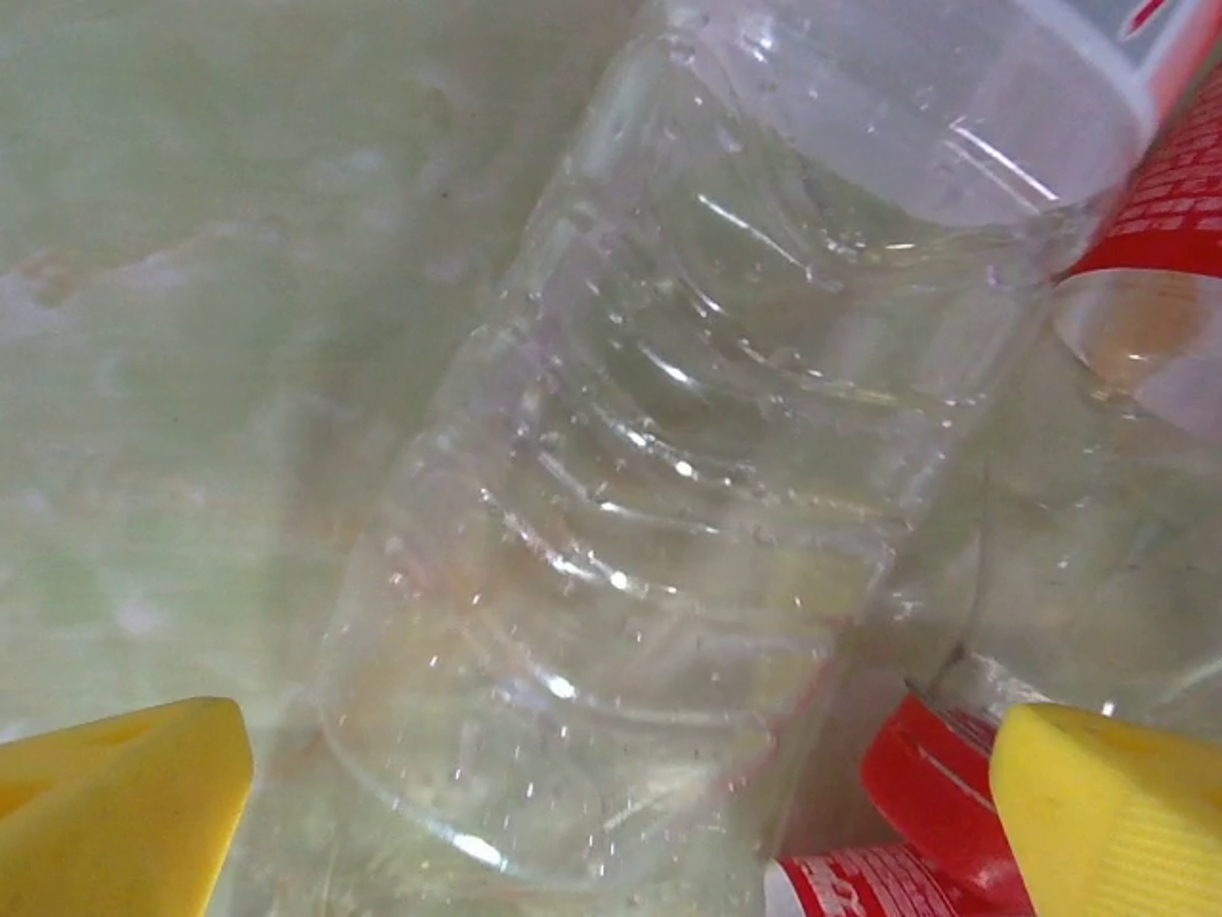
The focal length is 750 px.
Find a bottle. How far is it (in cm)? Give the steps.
Position in the image: (808, 218)
Endpoints: (516, 261), (930, 498)
Size in the image = √((930 - 516)² + (498 - 261)²) = 477 px
Actual size ≈ 8.9 cm
Distance from the camera = focal length · actual size / size in the image = 750 · 8.9 / 477 = 14.0 cm
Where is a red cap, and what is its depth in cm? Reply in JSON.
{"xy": [923, 765], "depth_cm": 11.2}
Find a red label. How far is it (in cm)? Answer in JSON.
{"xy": [1169, 218], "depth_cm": 10.0}
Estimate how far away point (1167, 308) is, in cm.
13.8
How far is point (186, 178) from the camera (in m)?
0.13
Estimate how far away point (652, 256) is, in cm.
13.3
